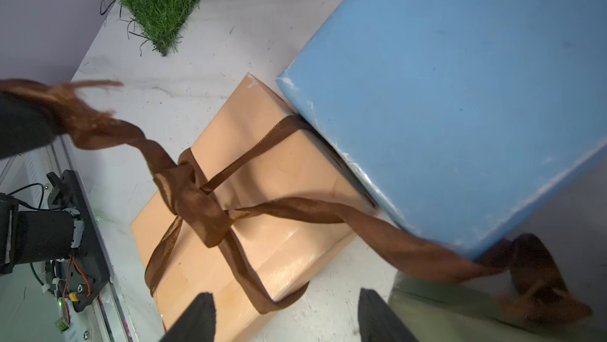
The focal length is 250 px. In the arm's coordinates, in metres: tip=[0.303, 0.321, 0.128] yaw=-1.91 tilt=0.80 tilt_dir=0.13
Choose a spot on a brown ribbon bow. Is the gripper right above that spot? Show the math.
Brown ribbon bow: at (421, 258)
Going straight down, the gripper lands at: (345, 266)
Gap right in the picture ≈ 0.049 m
Gap up in the picture ≈ 0.015 m
Picture right, in the arm's axes = (cos(yaw), sin(yaw)) = (cos(-1.91), sin(-1.91)) = (-0.333, -0.943)
Picture up, in the arm's axes = (-sin(yaw), cos(yaw)) = (0.943, -0.333)
Move = gap right * picture right + gap up * picture up = 0.049 * (-0.333, -0.943) + 0.015 * (0.943, -0.333) = (-0.002, -0.051) m
New position = tip + move = (0.303, 0.321) + (-0.002, -0.051) = (0.301, 0.270) m
Distance to move = sqrt((-0.002)^2 + (-0.051)^2) = 0.051 m
Lined up (within 0.02 m)? 0.051 >= 0.02, so no
